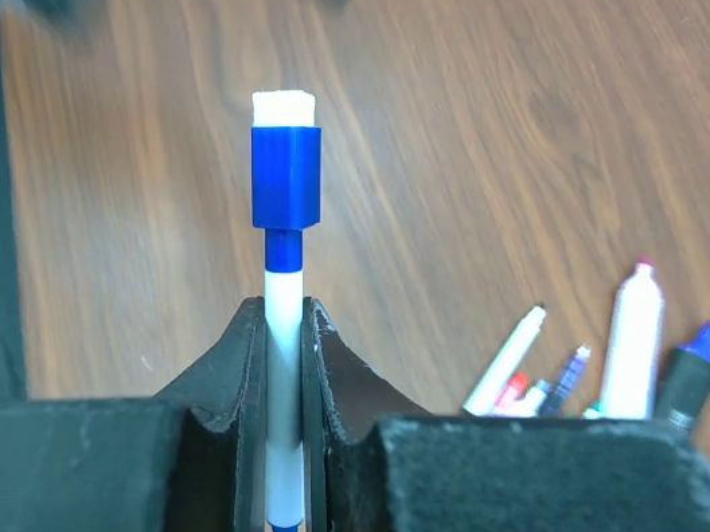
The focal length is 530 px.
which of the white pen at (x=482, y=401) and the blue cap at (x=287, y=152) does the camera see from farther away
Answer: the white pen
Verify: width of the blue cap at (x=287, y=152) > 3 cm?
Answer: no
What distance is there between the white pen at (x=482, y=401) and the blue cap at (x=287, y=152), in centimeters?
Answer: approximately 25 cm
